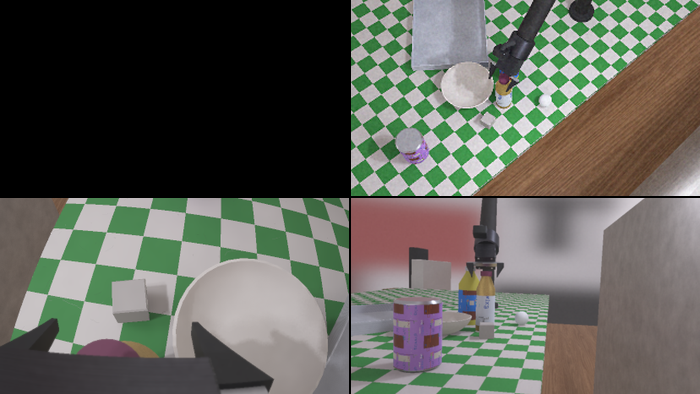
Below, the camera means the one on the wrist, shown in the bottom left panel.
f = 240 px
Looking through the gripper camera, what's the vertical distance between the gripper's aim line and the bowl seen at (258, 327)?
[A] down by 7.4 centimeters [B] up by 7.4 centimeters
[A] down by 7.4 centimeters
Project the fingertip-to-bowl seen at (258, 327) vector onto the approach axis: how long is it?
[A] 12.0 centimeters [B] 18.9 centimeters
[A] 12.0 centimeters
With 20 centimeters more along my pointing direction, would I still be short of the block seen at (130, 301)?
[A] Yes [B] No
[B] No
